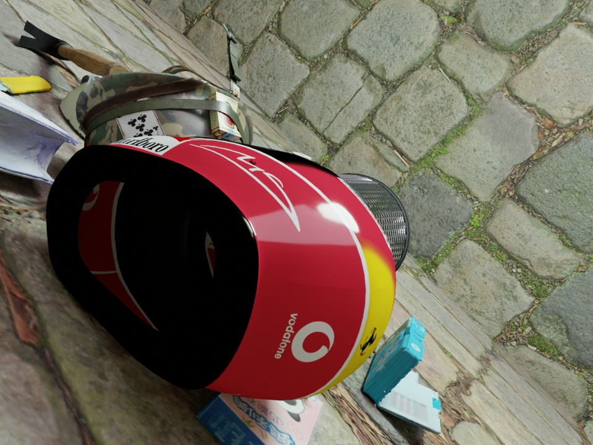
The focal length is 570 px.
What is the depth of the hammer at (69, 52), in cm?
84.9
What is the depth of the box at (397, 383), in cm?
86.2
